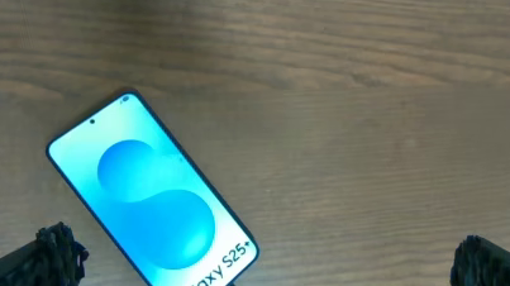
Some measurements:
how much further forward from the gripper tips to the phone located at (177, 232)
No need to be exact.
~15 cm

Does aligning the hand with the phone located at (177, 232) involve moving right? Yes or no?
no

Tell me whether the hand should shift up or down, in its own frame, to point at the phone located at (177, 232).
down

